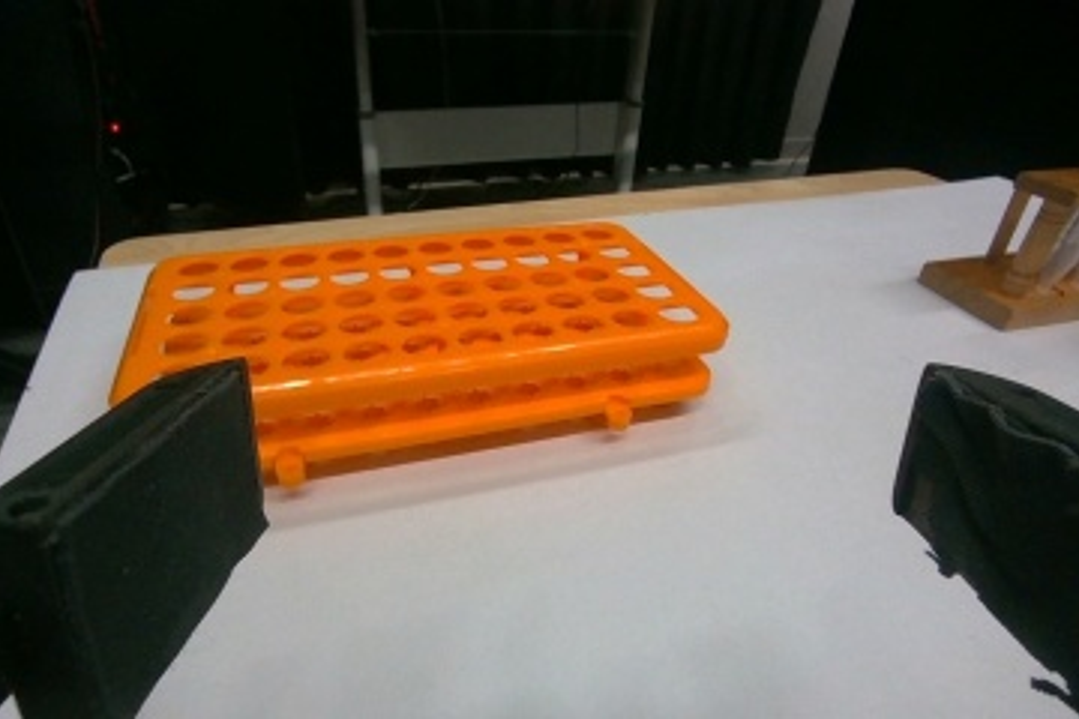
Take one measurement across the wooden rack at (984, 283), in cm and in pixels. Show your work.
Physical size ≈ 9.1 cm
Edge pixels: (1035, 172), (1035, 325)
Size in pixels = 325 - 172 = 153 px
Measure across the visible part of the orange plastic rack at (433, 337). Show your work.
Physical size ≈ 24.1 cm
Edge pixels: (116, 381), (725, 326)
Size in pixels = √((725 - 116)² + (381 - 326)²) = 611 px
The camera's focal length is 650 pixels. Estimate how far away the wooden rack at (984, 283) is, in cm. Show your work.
Distance = focal length × physical size / size in pixels = 650 × 9.1 / 153 = 38.7 cm
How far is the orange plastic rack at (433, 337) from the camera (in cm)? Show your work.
Distance = focal length × physical size / size in pixels = 650 × 24.1 / 611 = 25.6 cm
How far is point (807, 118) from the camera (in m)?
2.666
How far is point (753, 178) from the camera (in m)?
2.550
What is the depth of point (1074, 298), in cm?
39.3
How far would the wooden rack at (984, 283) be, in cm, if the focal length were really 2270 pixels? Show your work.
Distance = focal length × physical size / size in pixels = 2270 × 9.1 / 153 = 135.0 cm
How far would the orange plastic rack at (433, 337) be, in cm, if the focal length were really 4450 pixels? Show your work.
Distance = focal length × physical size / size in pixels = 4450 × 24.1 / 611 = 175.5 cm
